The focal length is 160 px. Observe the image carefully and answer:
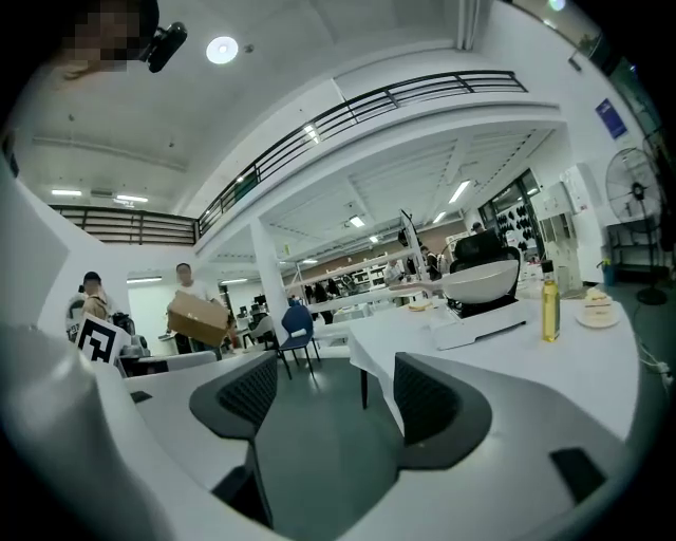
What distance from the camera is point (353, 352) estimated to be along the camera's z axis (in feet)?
3.109

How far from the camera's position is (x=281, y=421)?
112.2 centimetres

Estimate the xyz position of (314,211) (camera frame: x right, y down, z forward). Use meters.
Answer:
(-0.462, -1.433, 3.420)

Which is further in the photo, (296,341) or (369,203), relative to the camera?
(369,203)

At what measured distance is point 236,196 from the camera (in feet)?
9.745

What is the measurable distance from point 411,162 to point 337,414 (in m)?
3.633

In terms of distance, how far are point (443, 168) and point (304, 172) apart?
279.7cm

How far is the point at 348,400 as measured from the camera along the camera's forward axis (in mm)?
1266

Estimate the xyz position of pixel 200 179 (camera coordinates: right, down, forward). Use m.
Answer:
(-4.056, -2.923, 3.546)

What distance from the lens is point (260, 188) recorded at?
7.402ft

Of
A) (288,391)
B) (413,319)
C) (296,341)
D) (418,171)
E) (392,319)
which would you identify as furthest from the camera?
(418,171)

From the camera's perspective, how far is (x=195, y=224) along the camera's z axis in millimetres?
3725

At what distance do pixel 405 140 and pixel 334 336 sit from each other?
8.958 feet

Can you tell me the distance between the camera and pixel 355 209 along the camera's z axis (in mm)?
3855

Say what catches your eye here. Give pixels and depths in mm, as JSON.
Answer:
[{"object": "frying pan", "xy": [481, 282], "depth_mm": 389}, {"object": "stove", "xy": [481, 327], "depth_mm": 391}]

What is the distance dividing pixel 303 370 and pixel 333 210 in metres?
3.290

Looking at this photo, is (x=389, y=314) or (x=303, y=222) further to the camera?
(x=303, y=222)

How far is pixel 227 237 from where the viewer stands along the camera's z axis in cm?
282.3
